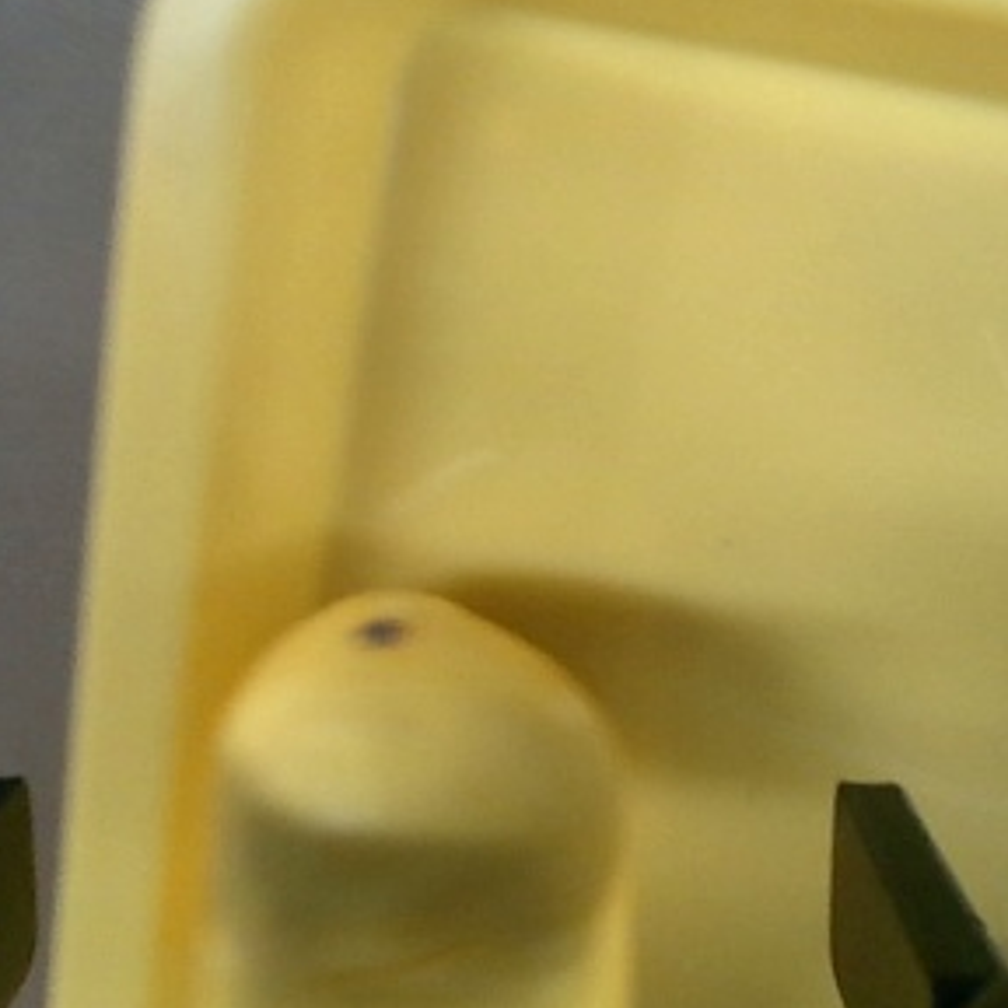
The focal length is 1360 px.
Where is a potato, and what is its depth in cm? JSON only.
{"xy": [425, 887], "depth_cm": 16.0}
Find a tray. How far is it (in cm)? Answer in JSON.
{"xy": [232, 201], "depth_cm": 17.2}
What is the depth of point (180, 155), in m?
0.17
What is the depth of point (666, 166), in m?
0.17
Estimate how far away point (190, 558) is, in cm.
18.3
